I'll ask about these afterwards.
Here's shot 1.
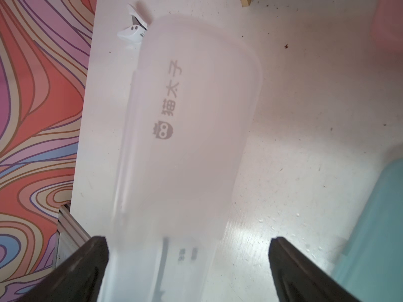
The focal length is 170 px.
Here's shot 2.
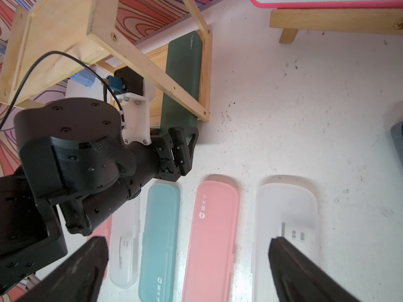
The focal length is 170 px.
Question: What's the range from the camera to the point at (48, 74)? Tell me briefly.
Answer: 212 mm, roughly.

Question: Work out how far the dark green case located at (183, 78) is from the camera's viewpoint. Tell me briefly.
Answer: 317 mm from the camera.

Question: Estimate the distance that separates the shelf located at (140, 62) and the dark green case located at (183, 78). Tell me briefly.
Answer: ~145 mm

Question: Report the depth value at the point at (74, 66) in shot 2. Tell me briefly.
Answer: Estimated at 180 mm.

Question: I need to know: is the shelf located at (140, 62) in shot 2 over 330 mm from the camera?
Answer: No.

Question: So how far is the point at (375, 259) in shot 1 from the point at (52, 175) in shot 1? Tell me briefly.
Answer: Close to 601 mm.

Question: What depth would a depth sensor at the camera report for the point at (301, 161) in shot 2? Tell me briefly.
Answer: Close to 255 mm.

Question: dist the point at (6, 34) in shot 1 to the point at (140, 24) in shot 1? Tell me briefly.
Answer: About 267 mm, straight-line.

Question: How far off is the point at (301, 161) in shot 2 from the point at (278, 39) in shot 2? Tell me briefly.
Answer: 198 mm

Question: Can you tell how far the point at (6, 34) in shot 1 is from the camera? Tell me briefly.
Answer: I'd estimate 296 mm.

